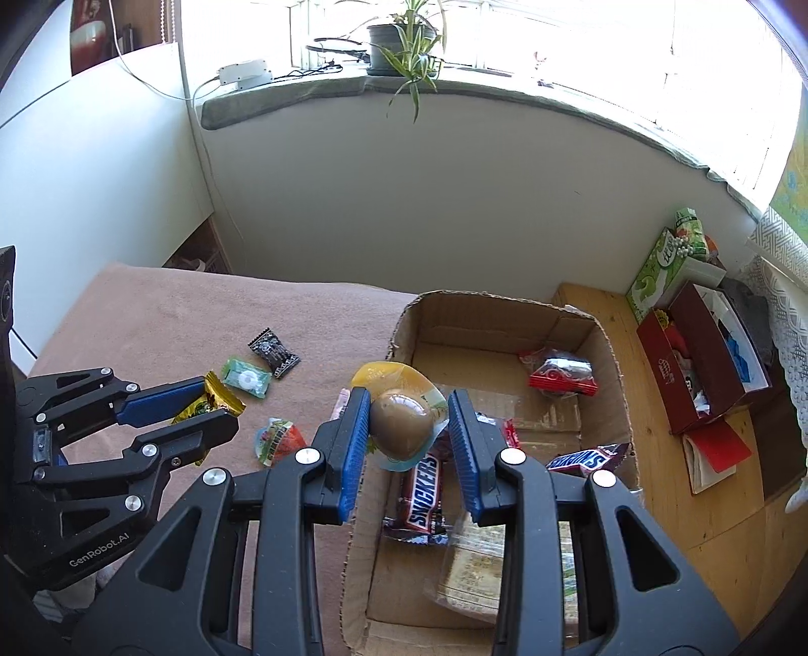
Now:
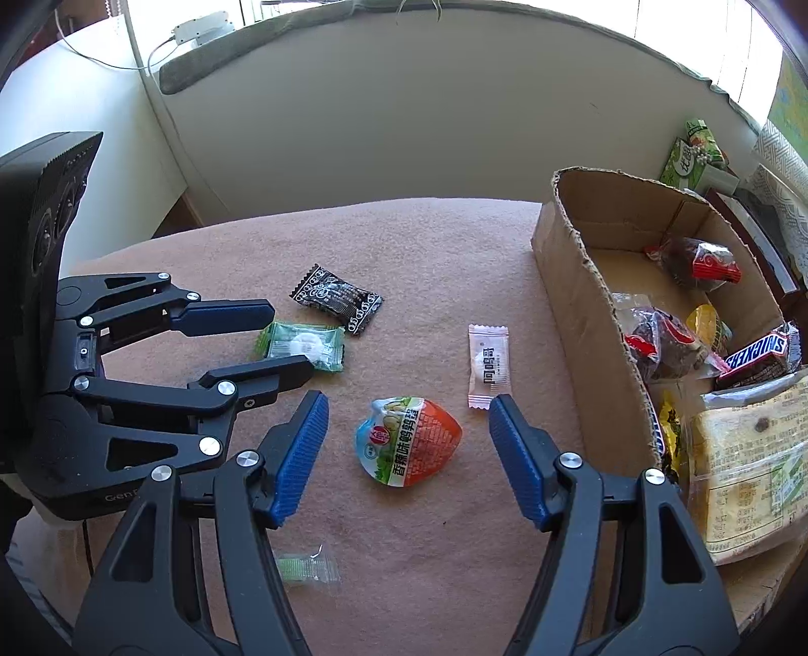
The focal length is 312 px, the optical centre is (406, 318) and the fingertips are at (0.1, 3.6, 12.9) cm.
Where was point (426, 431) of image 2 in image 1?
[287, 440]
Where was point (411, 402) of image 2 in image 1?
[286, 423]
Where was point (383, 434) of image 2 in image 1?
[267, 436]
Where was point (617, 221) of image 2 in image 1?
[489, 329]
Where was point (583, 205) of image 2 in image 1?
[451, 316]
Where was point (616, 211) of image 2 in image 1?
[488, 322]
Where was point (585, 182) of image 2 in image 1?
[449, 301]
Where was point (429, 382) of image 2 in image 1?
[307, 416]
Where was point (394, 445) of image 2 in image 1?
[270, 443]
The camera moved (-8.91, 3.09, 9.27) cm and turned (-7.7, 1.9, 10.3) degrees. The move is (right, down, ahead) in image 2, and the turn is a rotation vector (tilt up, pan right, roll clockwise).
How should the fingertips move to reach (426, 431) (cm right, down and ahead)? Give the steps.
Match in image 1: (287, 440)
Lens distortion: too large to triangulate
Depth by eye ≈ 12.3 cm
Right of the camera ≈ 0.8 cm
Down from the camera ≈ 4.7 cm
From the fingertips = (right, down, depth) − fingertips = (0.8, 4.7, 12.3) − (0.1, 3.6, 12.9) = (0.7, 1.1, -0.6) cm
Between the fingers? yes
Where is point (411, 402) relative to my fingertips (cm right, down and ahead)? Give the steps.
Match in image 1: (286, 423)
Lens distortion: too large to triangulate
Depth by eye ≈ 13.3 cm
Right of the camera = (x − centre x) × depth ÷ focal length = (411 − 406) × 13.3 ÷ 312 = 0.2 cm
Down from the camera = (y − centre y) × depth ÷ focal length = (402 − 318) × 13.3 ÷ 312 = 3.6 cm
From the fingertips = (right, down, depth) − fingertips = (0.2, 3.6, 13.3) − (0.1, 3.6, 12.9) = (0.1, 0.0, 0.4) cm
Between the fingers? yes
